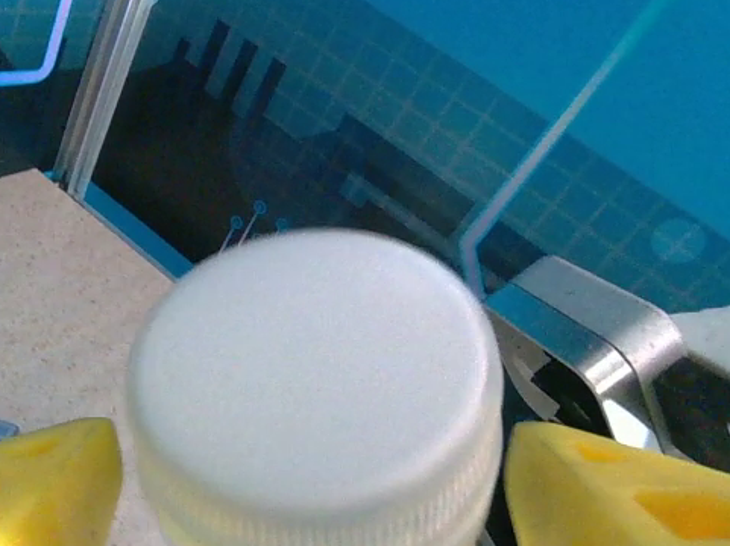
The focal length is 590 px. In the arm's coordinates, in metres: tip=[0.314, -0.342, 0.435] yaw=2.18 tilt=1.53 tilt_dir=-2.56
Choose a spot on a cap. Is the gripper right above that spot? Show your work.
Cap: at (313, 342)
Spot straight below the gripper: (312, 451)
Error right in the image ≈ -0.016 m
Error up in the image ≈ -0.014 m (as if seen from straight overhead; perspective puts the point's pixel above the landing spot)
Image right, in the arm's axes = (cos(yaw), sin(yaw)) = (cos(2.18), sin(2.18)) = (-0.572, 0.820)
Image up, in the arm's axes = (-sin(yaw), cos(yaw)) = (-0.820, -0.572)
Move = error right × image right + error up × image up = -0.016 × (-0.572, 0.820) + (-0.014) × (-0.820, -0.572) = (0.021, -0.005) m
Goal = tip + move = (0.314, -0.342) + (0.021, -0.005) = (0.335, -0.347) m
Distance to move = √(0.021² + (-0.005)²) = 0.022 m
Lined up (within 0.02 m)? 0.022 ≥ 0.02, so no
